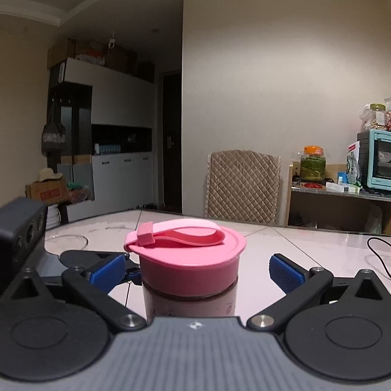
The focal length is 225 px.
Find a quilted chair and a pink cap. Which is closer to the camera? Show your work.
Quilted chair: pixel (244, 186), depth: about 123.1 cm
Pink cap: pixel (190, 265), depth: about 13.8 cm
Depths: 13.8 < 123.1
Closer to the camera: pink cap
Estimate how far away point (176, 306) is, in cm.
15.0
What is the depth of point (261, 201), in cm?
120.6
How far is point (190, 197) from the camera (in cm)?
157.3
